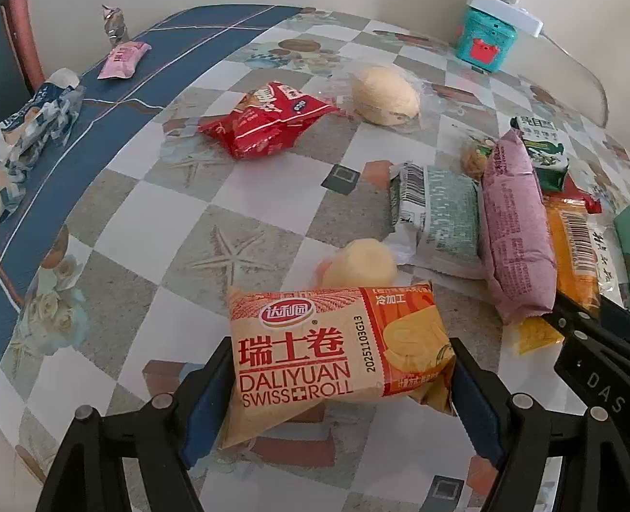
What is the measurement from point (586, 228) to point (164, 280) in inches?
10.79

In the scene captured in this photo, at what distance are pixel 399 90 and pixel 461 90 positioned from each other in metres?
0.149

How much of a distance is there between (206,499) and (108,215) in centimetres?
18.8

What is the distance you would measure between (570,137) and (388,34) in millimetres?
310

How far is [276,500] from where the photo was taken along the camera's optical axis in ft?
0.343

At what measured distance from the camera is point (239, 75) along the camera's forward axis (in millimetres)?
261

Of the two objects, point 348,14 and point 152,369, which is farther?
point 348,14

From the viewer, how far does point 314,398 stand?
0.270 feet

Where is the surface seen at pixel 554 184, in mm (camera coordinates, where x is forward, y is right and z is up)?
(172, 186, 59)

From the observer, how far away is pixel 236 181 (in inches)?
7.52

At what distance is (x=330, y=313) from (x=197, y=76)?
301 mm

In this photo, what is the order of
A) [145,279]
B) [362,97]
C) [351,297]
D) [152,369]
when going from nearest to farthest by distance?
[351,297], [152,369], [145,279], [362,97]

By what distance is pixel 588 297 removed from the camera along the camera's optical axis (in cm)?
12.1

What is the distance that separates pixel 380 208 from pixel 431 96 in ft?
0.579

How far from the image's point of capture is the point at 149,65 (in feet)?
0.934

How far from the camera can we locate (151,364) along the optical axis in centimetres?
13.3

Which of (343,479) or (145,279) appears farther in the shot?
(145,279)

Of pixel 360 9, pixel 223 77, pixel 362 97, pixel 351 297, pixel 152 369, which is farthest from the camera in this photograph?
pixel 360 9

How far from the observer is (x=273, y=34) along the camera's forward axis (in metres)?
0.323

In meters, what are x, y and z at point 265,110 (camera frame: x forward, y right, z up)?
(0.165, -0.032, 0.089)

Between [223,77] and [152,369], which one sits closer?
[152,369]

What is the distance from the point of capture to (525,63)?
33.2cm

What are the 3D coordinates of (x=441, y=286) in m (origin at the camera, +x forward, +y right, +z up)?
(0.163, 0.074, -0.018)
